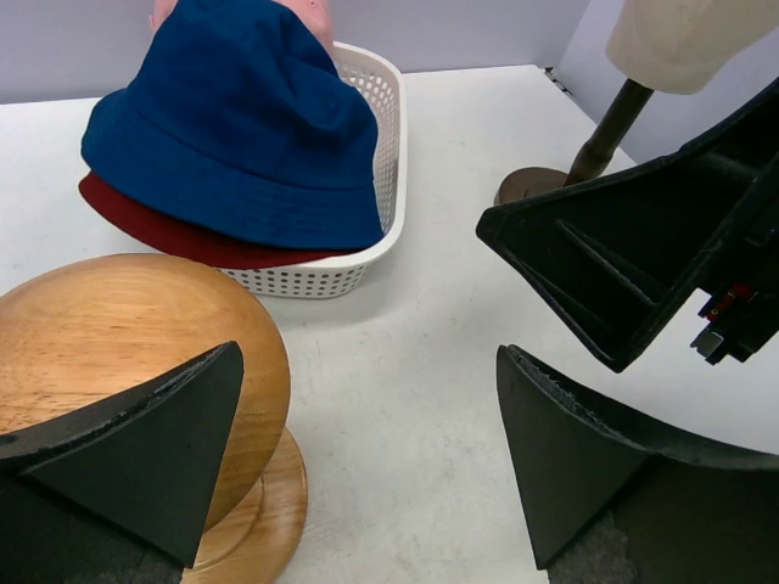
From the wrist camera's view, on which side of the gripper, left or right, could another object sit while sharing the wooden head form at (134, 329)'s side?
A) right
B) left
B

Scanning the photo from top to bottom, which of the blue hat at (231, 122) or the wooden head form at (134, 329) would you reach first?
A) the wooden head form
B) the blue hat
B

Using a depth slice that isolates whichever of the wooden head form at (134, 329) and the blue hat at (231, 122) is nearer, would the slice exclude the blue hat at (231, 122)?
A) yes
B) no
A

If depth keying removed only the more distant of the blue hat at (231, 122) and the wooden head form at (134, 329), would the wooden head form at (134, 329) disappear from the picture?
A) yes
B) no
B

